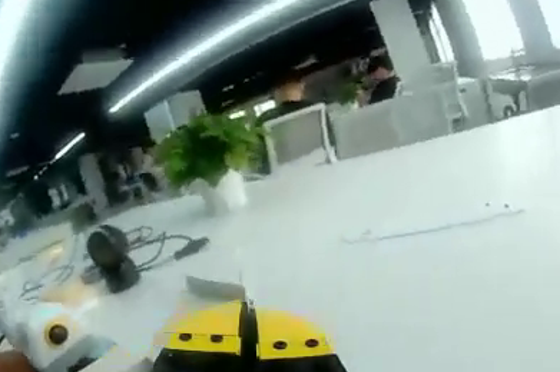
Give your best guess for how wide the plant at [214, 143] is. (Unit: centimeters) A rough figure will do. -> around 19 centimeters
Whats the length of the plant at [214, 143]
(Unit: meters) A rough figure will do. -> around 0.30 meters
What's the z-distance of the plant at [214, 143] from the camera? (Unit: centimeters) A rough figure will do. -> around 86 centimeters
